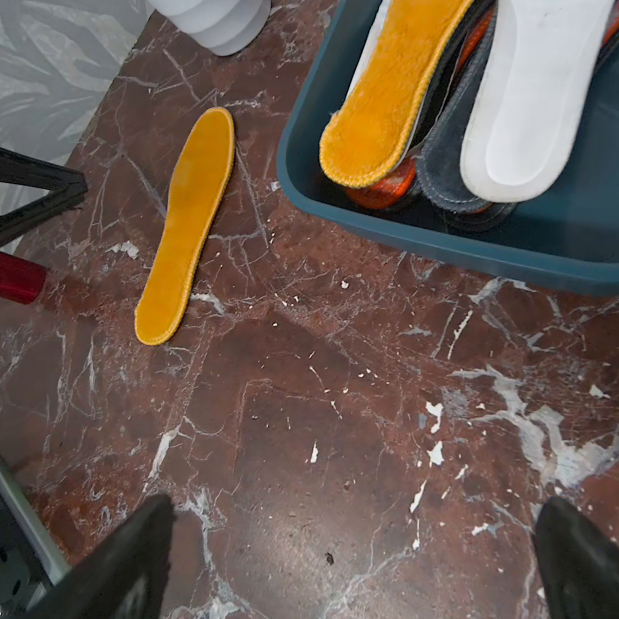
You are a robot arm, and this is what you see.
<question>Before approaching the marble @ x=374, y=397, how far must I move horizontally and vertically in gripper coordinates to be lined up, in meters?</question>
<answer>Move 0.014 metres right and 0.098 metres down.</answer>
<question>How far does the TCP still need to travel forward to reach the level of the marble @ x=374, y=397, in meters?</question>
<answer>Approx. 0.148 metres.</answer>
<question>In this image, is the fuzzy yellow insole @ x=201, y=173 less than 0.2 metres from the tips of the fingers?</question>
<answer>No.</answer>
